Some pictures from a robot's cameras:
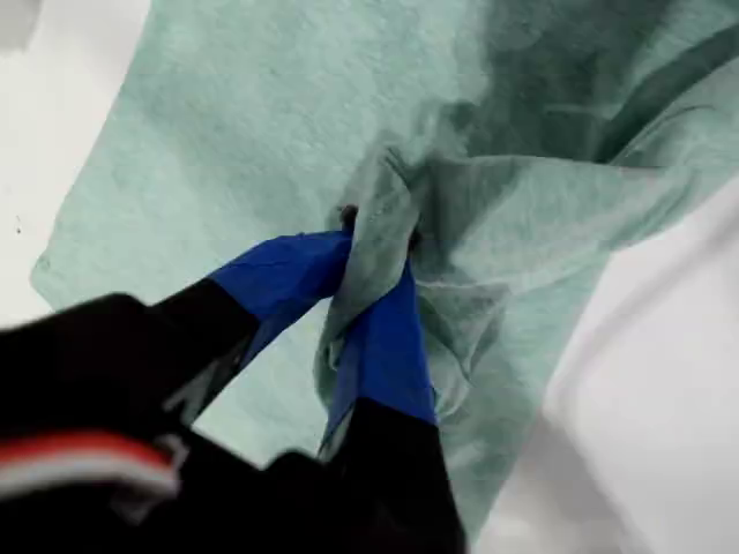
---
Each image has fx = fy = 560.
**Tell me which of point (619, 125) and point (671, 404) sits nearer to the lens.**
point (619, 125)

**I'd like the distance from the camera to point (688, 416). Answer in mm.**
about 176 mm

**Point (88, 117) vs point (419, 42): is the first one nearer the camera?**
no

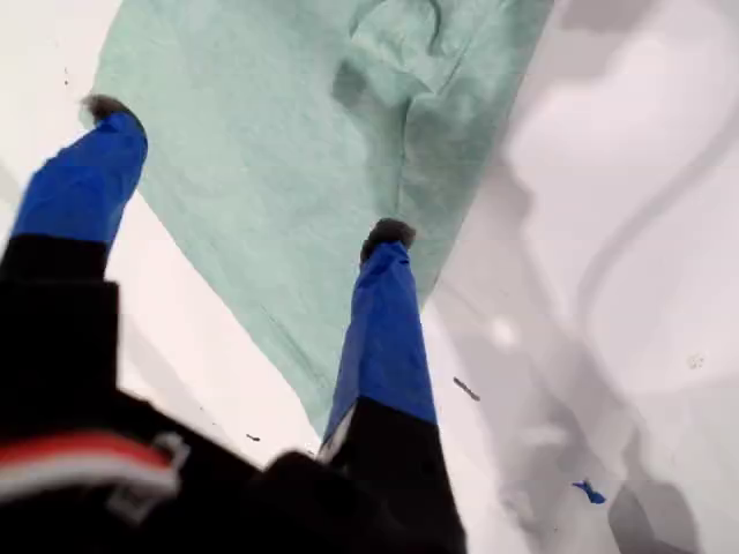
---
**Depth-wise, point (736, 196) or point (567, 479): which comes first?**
point (736, 196)

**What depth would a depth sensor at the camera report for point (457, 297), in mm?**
about 260 mm

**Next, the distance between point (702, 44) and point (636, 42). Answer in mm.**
about 21 mm

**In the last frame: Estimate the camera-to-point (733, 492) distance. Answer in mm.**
about 231 mm

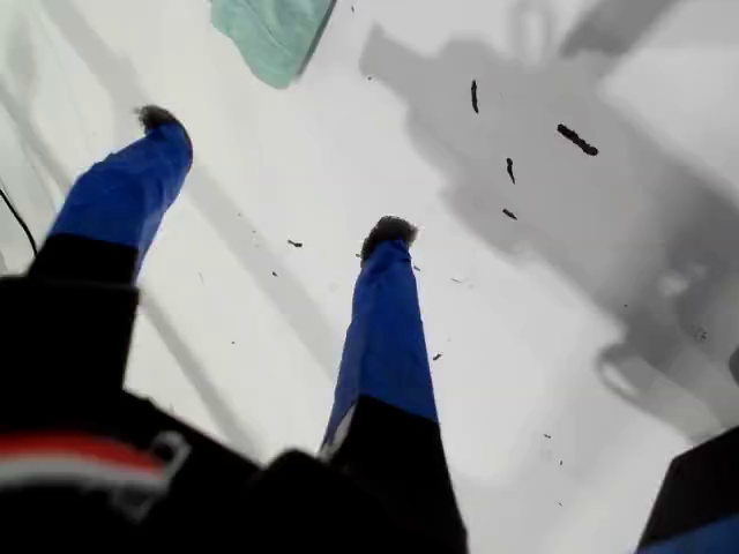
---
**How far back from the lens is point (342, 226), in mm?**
about 237 mm

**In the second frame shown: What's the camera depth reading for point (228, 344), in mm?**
about 345 mm

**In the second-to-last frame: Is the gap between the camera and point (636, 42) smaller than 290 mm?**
yes

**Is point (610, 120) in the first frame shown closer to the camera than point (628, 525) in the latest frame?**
yes

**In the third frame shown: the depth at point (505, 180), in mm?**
about 182 mm

